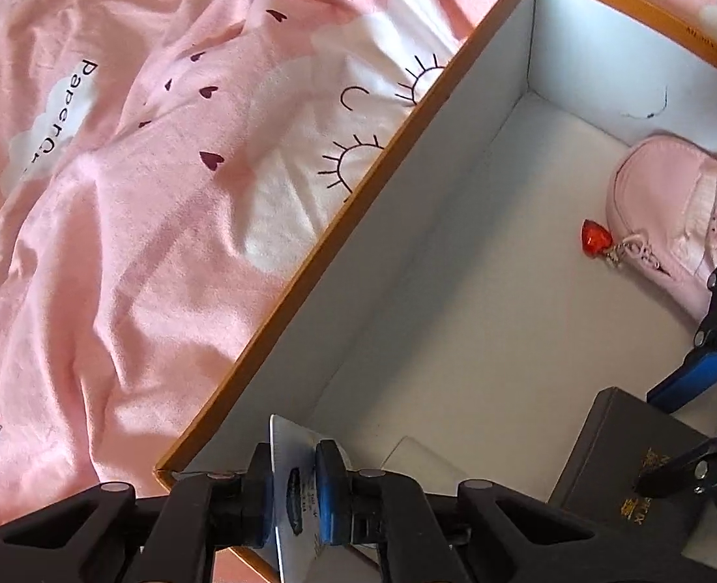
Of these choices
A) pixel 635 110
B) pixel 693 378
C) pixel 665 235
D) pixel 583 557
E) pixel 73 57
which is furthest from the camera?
pixel 73 57

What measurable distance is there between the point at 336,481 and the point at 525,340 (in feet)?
0.561

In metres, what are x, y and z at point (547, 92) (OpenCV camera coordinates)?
(0.127, -0.132, 0.286)

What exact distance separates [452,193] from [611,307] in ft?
0.363

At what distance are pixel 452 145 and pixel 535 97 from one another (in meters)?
0.117

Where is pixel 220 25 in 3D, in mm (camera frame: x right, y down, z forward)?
(-102, -215, 336)

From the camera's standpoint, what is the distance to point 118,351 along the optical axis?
0.855 feet

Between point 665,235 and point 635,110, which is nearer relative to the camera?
point 665,235

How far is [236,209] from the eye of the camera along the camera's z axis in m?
0.271

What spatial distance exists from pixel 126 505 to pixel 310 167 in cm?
23.8

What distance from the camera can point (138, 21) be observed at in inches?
16.47

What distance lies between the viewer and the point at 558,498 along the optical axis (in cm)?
20.3

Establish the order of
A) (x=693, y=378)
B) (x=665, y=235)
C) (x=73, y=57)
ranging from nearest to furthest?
(x=693, y=378)
(x=665, y=235)
(x=73, y=57)

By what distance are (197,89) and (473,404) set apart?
241 mm

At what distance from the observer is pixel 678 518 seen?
17.9cm

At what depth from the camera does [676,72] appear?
0.197 meters

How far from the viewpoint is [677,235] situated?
0.703 ft

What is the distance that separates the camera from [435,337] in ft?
0.854

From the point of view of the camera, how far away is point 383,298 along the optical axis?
0.856 ft

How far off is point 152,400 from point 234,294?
78 millimetres

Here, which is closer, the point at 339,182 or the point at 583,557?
the point at 583,557

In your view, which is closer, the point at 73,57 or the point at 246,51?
the point at 246,51

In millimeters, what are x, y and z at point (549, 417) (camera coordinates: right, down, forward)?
(102, 63, 236)
